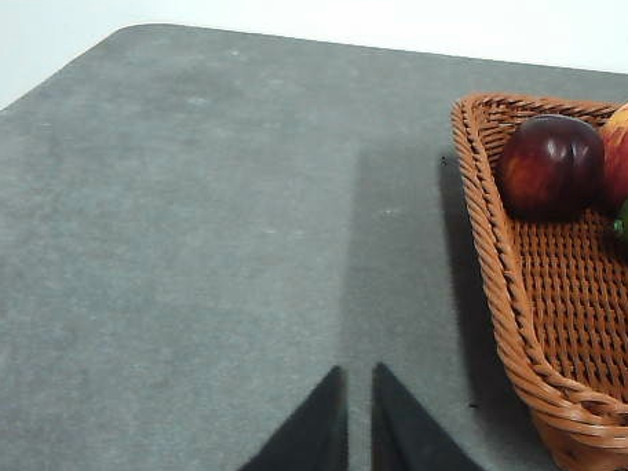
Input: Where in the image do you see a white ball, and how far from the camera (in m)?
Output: not in this picture
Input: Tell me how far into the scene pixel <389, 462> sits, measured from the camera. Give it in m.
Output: 0.097 m
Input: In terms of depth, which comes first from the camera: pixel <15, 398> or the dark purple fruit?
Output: pixel <15, 398>
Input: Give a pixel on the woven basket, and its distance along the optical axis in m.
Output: <515, 302>, 0.232 m
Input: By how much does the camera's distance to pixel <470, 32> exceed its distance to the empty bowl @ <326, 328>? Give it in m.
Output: empty bowl not visible
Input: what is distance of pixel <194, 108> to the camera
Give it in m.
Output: 0.525 m
